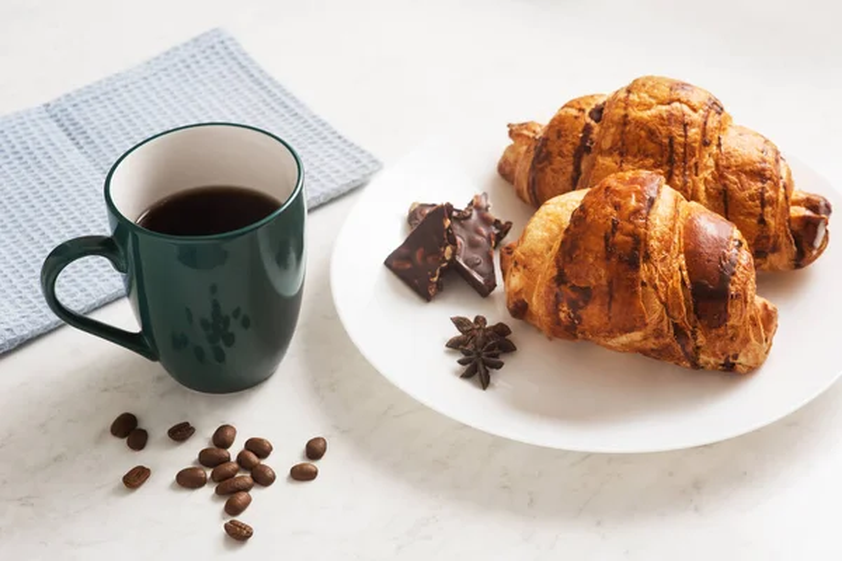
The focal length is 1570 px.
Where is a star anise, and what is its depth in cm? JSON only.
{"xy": [480, 347], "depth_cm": 66.9}
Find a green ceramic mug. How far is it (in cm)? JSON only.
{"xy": [201, 275], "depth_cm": 62.2}
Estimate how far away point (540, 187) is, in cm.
73.0
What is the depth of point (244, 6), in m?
0.96
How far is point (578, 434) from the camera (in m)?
0.63
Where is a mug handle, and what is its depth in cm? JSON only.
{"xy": [72, 316], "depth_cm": 64.2}
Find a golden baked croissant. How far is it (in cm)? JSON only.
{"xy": [681, 157], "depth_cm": 68.5}
